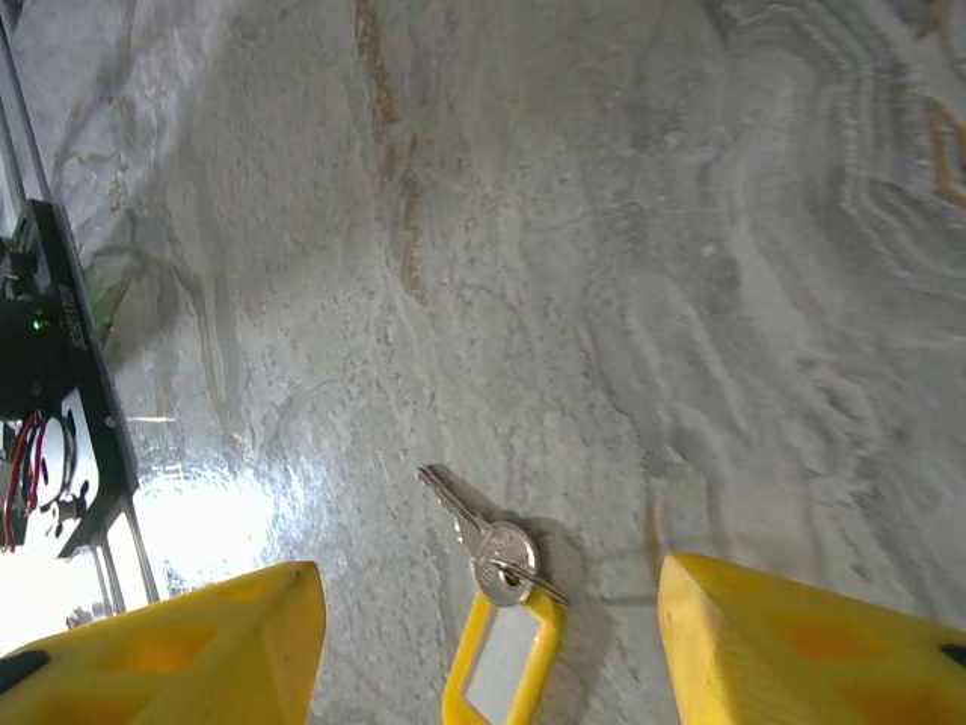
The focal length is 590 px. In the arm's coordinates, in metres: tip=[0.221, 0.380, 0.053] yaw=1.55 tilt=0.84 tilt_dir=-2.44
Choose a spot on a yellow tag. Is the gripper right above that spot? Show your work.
Yellow tag: at (507, 648)
Going straight down, the gripper lands at: (593, 554)
Offset right in the picture ≈ -0.023 m
Offset up in the picture ≈ -0.022 m
Picture right, in the arm's axes = (cos(yaw), sin(yaw)) = (cos(1.55), sin(1.55)) = (0.021, 1.000)
Picture up, in the arm's axes = (-sin(yaw), cos(yaw)) = (-1.000, 0.021)
Move = offset right × picture right + offset up × picture up = -0.023 × (0.021, 1.000) + (-0.022) × (-1.000, 0.021) = (0.022, -0.023) m
Target = tip + move = (0.221, 0.380) + (0.022, -0.023) = (0.243, 0.357) m
Distance to move = √(0.022² + (-0.023)²) = 0.032 m
Lined up (within 0.02 m)? 0.032 ≥ 0.02, so no
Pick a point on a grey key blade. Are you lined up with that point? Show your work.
Grey key blade: at (471, 527)
Going straight down, the gripper lands at: (593, 554)
Offset right in the picture ≈ -0.032 m
Offset up in the picture ≈ 0.004 m
Picture right, in the arm's axes = (cos(yaw), sin(yaw)) = (cos(1.55), sin(1.55)) = (0.021, 1.000)
Picture up, in the arm's axes = (-sin(yaw), cos(yaw)) = (-1.000, 0.021)
Move = offset right × picture right + offset up × picture up = -0.032 × (0.021, 1.000) + 0.004 × (-1.000, 0.021) = (-0.005, -0.032) m
Target = tip + move = (0.221, 0.380) + (-0.005, -0.032) = (0.216, 0.348) m
Distance to move = √((-0.005)² + (-0.032)²) = 0.032 m
Lined up (within 0.02 m)? 0.032 ≥ 0.02, so no
